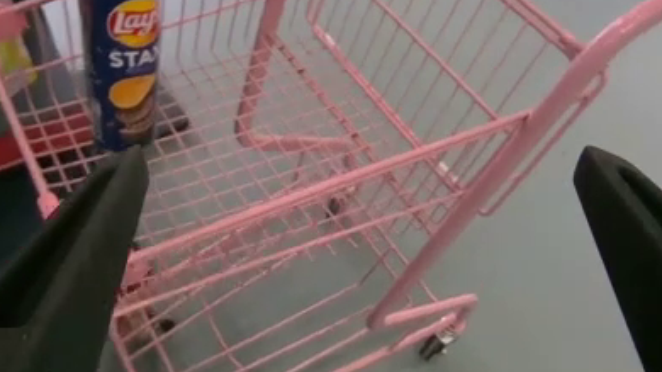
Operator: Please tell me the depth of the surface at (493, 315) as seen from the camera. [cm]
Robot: 115.2 cm
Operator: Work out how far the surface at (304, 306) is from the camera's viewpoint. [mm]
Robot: 1096 mm
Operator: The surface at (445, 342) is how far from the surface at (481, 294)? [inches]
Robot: 6.7 in
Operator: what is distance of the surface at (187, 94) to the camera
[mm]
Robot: 1444 mm
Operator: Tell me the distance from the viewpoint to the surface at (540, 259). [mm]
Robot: 1238 mm
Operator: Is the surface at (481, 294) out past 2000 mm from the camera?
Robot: no
